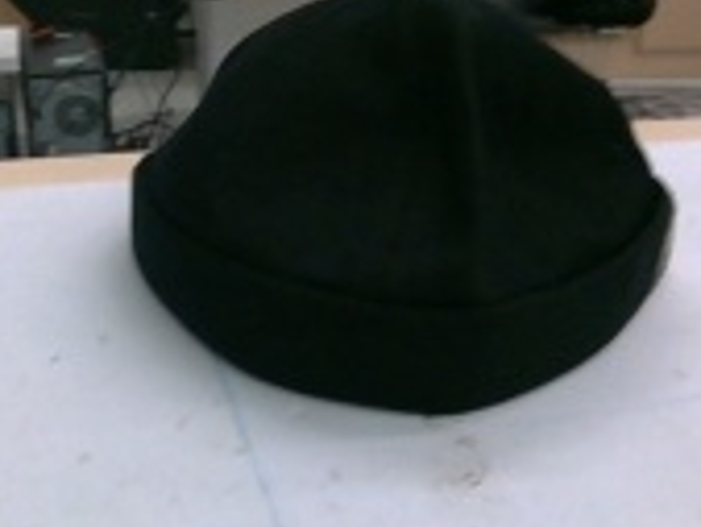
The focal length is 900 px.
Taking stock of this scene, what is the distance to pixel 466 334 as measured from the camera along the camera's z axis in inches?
10.11

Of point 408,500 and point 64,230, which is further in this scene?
point 64,230

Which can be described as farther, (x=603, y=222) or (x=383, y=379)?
(x=603, y=222)

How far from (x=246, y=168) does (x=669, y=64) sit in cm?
296.3

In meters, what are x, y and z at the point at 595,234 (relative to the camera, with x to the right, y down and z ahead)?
(0.080, -0.009, 0.305)

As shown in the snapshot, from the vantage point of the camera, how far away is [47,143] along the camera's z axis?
163.1 cm

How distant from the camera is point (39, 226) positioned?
36.3 centimetres

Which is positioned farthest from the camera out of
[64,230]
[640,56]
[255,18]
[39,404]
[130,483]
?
[640,56]

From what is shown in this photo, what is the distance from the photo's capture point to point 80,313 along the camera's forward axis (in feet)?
1.004

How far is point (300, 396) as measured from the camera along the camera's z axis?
27.1 centimetres

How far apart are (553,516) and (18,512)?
13.6cm

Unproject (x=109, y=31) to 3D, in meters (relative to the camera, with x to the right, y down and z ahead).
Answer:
(-0.729, -0.702, 2.672)

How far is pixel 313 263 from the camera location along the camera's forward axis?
26.3cm

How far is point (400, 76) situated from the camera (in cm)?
28.5

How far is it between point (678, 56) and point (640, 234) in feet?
9.545

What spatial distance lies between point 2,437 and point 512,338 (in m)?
0.147

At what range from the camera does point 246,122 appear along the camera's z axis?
288mm

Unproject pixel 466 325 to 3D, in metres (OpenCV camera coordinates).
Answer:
(0.032, 0.017, 0.256)

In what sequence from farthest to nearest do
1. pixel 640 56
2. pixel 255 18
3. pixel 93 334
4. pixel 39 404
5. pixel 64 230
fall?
1. pixel 640 56
2. pixel 255 18
3. pixel 64 230
4. pixel 93 334
5. pixel 39 404

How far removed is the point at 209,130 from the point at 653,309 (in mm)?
172

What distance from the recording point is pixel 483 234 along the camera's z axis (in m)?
0.267

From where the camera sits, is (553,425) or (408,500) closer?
(408,500)
